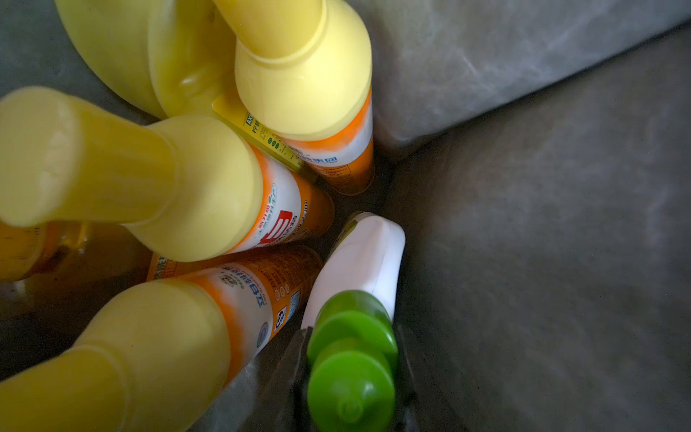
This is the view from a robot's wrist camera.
toward the white bottle at 363,263, the camera-relative depth direction for the green cap at 351,348: farther
the on-screen vertical direction for getting the white bottle at 363,263 to the green cap at 351,348 is down
